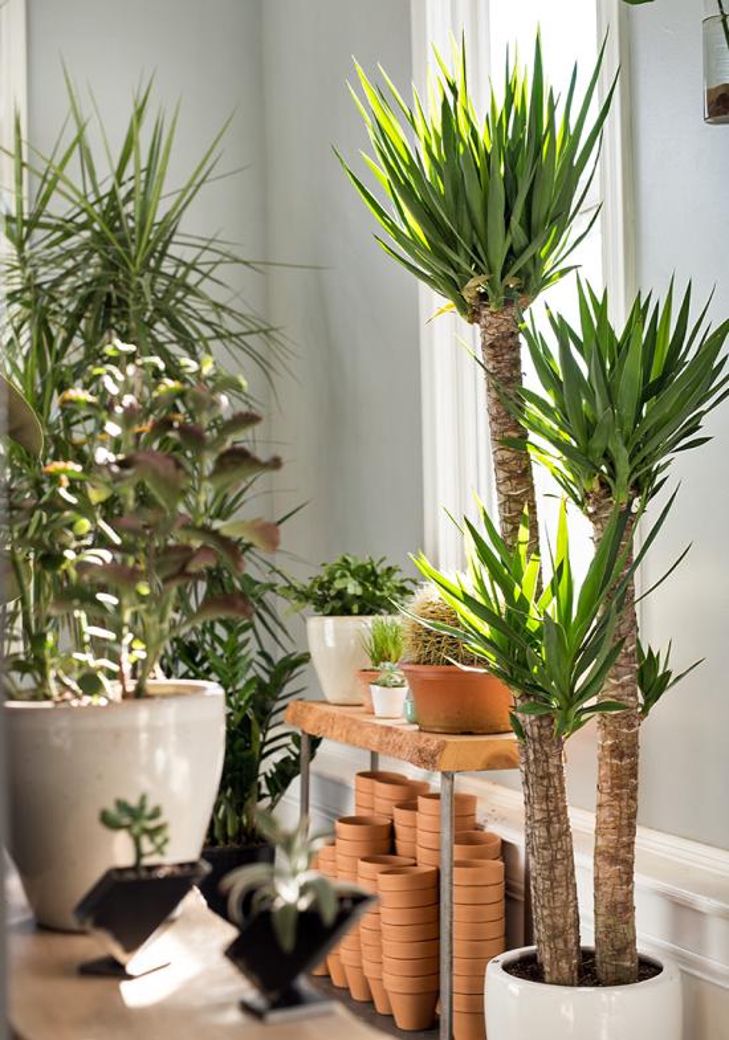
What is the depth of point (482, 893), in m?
2.13
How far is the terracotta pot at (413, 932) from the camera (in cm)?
202.7
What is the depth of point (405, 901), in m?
2.08
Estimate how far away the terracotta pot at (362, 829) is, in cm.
224.0
